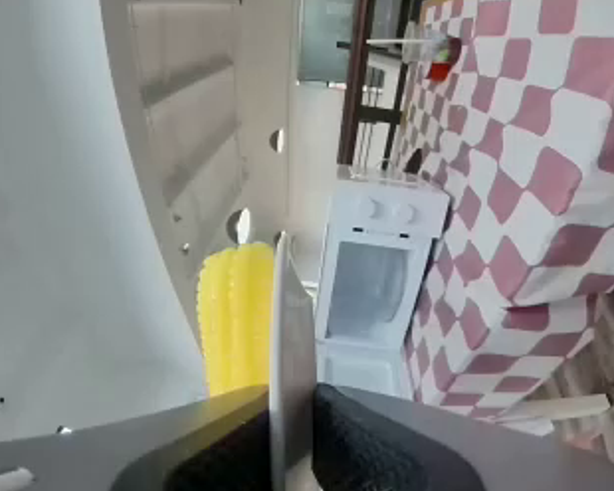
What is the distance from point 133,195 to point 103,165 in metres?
0.251

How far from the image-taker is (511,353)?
1.430 feet

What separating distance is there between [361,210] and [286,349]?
1.718ft

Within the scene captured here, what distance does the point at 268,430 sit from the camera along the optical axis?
9.0cm

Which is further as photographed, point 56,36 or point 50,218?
point 50,218

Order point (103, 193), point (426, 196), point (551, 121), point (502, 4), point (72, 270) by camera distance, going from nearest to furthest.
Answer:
point (551, 121)
point (502, 4)
point (426, 196)
point (103, 193)
point (72, 270)

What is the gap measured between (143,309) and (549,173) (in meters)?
2.894

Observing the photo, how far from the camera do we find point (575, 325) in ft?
1.255

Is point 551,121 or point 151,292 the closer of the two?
point 551,121

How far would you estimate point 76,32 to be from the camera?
1.028 meters

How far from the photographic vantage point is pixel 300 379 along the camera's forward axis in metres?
0.103

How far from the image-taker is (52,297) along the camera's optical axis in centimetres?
222.9

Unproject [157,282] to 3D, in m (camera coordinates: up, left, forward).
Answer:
(-0.294, 1.175, 2.206)

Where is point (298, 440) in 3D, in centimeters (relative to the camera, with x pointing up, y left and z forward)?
(-6.9, 0.3, 9.6)

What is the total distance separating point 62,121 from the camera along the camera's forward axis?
1.335m

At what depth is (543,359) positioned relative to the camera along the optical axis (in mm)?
439

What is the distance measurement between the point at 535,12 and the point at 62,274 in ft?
10.472

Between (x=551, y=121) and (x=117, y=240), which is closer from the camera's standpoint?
(x=551, y=121)

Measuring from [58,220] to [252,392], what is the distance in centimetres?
251.7

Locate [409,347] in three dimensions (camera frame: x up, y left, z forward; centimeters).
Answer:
(-27.1, -26.9, 75.0)

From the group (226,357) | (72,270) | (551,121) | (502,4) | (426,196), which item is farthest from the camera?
(72,270)

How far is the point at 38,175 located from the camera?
5.146 ft

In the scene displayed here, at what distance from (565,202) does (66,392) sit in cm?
355.4
